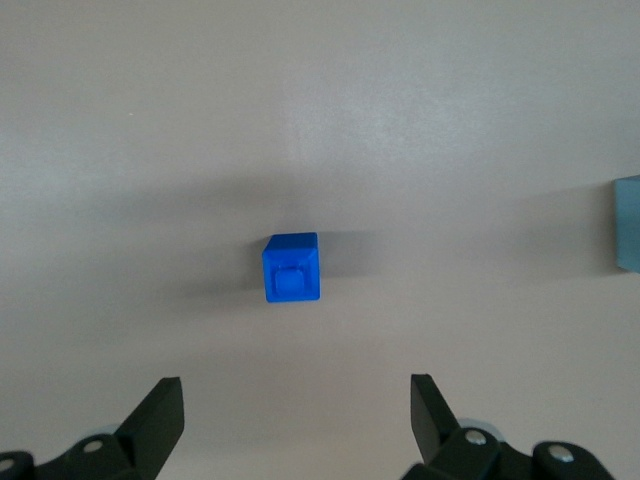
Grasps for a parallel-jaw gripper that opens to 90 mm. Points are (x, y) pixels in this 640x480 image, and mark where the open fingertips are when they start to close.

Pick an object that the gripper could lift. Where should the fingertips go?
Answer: [[254, 271], [331, 266]]

